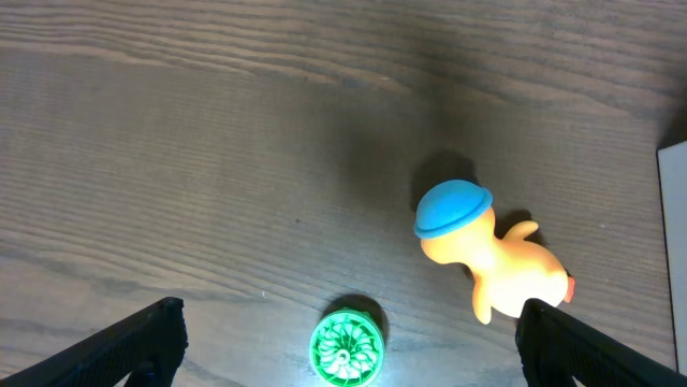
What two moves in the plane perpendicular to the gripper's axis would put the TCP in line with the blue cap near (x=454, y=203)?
right 6.7 cm, down 2.7 cm

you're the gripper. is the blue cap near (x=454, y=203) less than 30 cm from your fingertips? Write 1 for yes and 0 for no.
1

